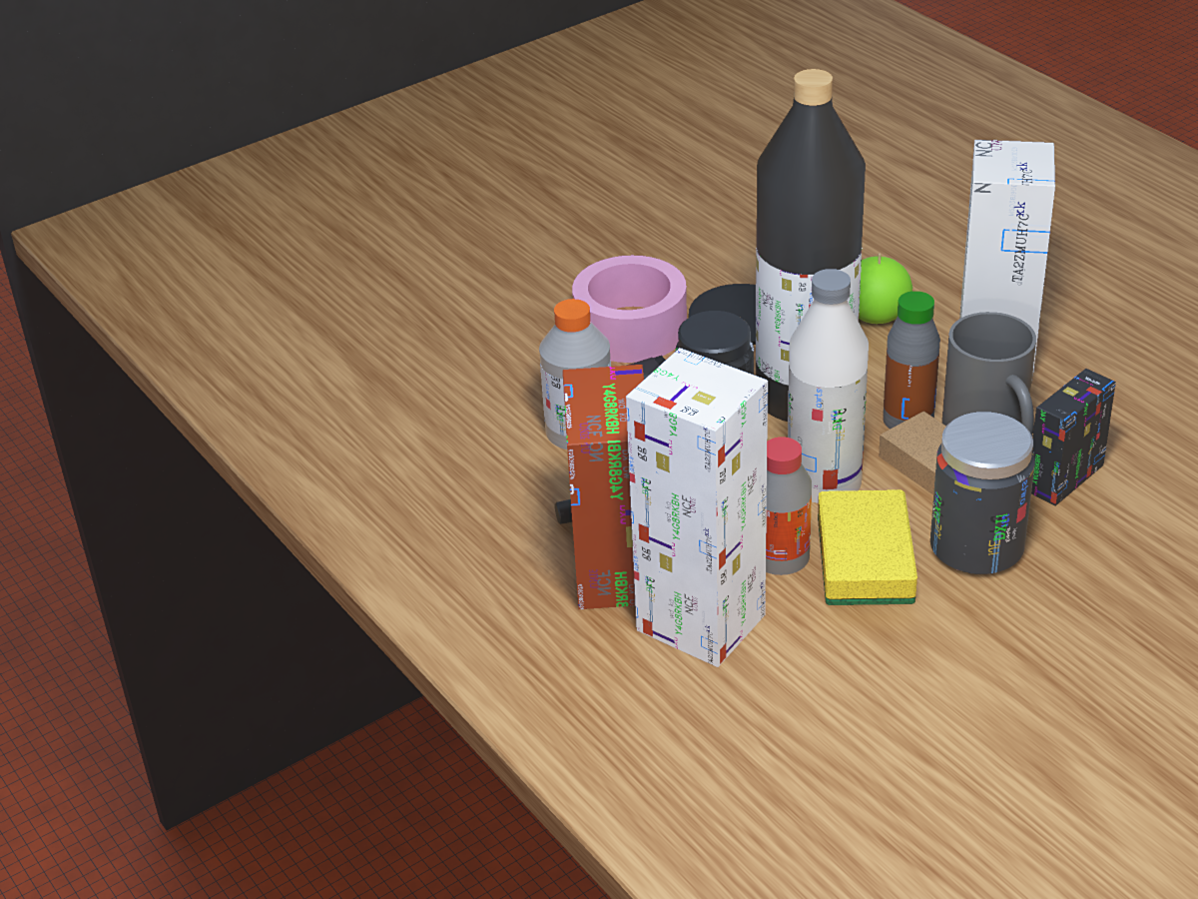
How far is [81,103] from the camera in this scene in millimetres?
1985

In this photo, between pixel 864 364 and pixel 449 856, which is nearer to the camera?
pixel 864 364

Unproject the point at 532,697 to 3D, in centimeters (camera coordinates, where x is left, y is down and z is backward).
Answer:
(4.9, 18.5, -145.7)

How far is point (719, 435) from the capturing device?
1.338 m

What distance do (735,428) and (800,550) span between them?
0.217 m

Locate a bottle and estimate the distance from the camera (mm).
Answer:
(829, 387), 1541 mm

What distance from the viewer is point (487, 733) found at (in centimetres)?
143.1

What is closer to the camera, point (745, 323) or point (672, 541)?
point (672, 541)

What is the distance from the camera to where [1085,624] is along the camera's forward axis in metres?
1.491

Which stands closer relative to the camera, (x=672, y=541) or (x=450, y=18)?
(x=672, y=541)

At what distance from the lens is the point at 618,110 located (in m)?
2.152

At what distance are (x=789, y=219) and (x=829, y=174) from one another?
0.050m

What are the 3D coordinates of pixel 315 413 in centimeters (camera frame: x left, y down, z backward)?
(25.2, -3.3, -174.5)

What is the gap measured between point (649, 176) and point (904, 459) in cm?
54.3

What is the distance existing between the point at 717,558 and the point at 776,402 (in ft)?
1.063

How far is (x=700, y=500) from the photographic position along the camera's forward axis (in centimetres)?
138.0

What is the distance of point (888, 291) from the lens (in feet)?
5.817

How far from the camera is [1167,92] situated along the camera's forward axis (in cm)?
400.3
